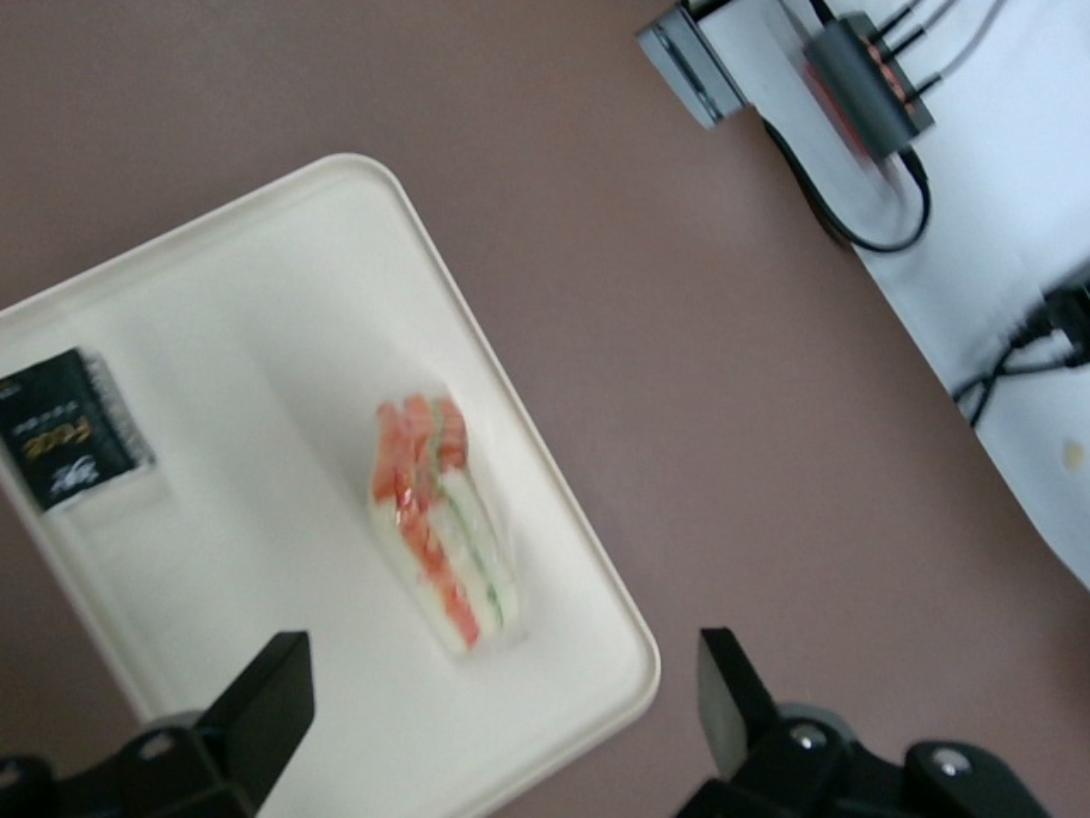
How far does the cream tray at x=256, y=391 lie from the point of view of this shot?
38.0 cm

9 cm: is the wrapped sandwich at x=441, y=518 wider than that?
no

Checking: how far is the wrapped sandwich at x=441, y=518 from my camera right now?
36.0 cm

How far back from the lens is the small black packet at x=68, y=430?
34.4 cm

